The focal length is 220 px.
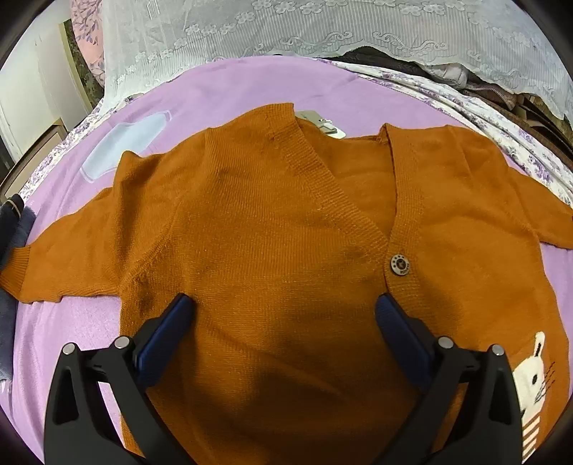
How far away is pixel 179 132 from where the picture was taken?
0.226 metres

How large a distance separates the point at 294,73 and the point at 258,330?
0.371 metres

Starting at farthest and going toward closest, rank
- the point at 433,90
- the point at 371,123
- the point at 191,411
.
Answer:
1. the point at 433,90
2. the point at 371,123
3. the point at 191,411

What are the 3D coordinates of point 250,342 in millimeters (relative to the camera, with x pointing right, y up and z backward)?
(-15, -48, -90)

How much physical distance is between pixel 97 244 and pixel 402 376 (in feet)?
0.665

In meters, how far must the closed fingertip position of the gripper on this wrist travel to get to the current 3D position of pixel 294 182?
0.070

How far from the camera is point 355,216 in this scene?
0.122m

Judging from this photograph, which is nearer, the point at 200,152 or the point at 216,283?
the point at 216,283

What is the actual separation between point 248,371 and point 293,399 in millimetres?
24

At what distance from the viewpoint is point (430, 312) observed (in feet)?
0.291

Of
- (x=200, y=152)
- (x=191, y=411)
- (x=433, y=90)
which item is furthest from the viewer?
(x=433, y=90)

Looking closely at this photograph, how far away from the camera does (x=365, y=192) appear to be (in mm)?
132

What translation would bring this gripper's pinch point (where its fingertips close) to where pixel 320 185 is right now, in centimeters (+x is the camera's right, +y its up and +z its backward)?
(2.3, 6.6, -0.4)

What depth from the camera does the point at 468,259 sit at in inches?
3.95

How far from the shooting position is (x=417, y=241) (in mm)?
110

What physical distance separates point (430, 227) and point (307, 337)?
0.098m

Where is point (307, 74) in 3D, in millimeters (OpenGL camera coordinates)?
(39, 263, -290)

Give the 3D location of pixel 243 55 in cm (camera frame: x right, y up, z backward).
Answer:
(-11.1, 49.5, -45.1)

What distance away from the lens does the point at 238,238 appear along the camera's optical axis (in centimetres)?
11.6

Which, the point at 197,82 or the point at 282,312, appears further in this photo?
the point at 197,82

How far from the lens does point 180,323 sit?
3.42 inches

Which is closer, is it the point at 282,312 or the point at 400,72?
the point at 282,312

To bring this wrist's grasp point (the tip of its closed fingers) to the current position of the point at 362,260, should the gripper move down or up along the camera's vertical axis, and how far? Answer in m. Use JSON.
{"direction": "up", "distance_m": 0.022}

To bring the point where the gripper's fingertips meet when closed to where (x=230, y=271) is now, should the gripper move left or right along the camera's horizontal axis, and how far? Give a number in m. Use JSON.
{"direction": "left", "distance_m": 0.027}

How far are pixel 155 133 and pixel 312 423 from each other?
1.106 ft

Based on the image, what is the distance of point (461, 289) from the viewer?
9.2cm

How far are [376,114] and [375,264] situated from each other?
209mm
